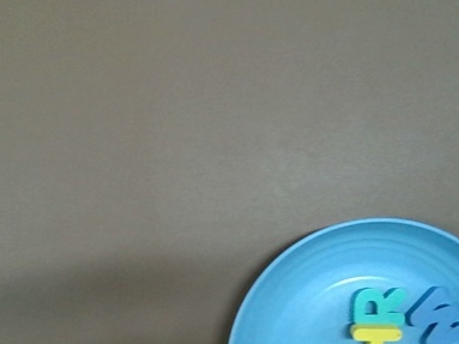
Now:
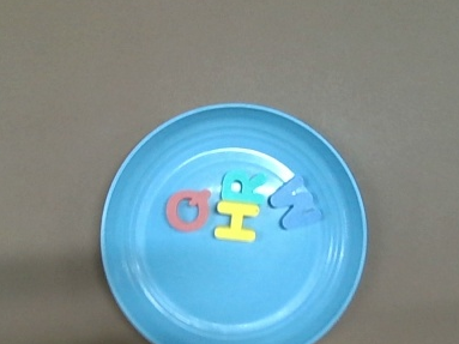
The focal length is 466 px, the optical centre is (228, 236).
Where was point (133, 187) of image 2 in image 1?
[258, 320]
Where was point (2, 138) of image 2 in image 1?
[107, 273]
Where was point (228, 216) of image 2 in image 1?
[365, 342]
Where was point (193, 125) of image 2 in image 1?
[321, 245]
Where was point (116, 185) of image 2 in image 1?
[242, 322]
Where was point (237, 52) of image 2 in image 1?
[358, 154]
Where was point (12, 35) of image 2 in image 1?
[111, 161]
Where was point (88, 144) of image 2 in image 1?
[200, 272]
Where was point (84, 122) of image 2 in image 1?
[195, 248]
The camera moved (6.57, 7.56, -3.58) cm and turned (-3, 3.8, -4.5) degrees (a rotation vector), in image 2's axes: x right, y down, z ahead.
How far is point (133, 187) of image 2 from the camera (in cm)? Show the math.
Match in image 1: (258, 320)
Lens distortion: small
With the camera's turn undone = (258, 320) rotated by (3, -3.8, 4.5) degrees = (221, 296)
Parallax in y = 296 − 187 = 109 px
Pixels from centre = 296 − 236 = 60 px
Depth = (focal length × move down − pixels from centre × move ahead) / parallax = (466 × 7.56 − 60 × (-3.58)) / 109 = (3522.96 − (-214.8)) / 109 = 3737.76 / 109 = 34.3 cm
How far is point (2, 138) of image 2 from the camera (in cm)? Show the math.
Match in image 1: (107, 273)
Lens distortion: small
With the camera's turn undone = (107, 273) rotated by (3, -3.8, 4.5) degrees = (72, 238)
Parallax in y = 238 − 138 = 100 px
Pixels from centre = 238 − 236 = 2 px
Depth = (focal length × move down − pixels from centre × move ahead) / parallax = (466 × 7.56 − 2 × (-3.58)) / 100 = (3522.96 − (-7.16)) / 100 = 3530.12 / 100 = 35.3 cm
